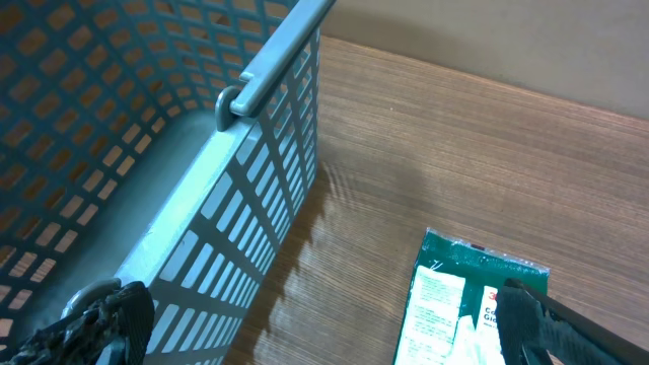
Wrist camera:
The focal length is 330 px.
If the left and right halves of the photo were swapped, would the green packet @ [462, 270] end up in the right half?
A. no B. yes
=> A. no
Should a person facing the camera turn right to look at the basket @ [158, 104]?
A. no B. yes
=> B. yes
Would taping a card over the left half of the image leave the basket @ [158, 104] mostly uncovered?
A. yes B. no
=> B. no
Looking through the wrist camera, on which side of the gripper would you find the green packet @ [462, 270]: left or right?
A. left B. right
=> B. right
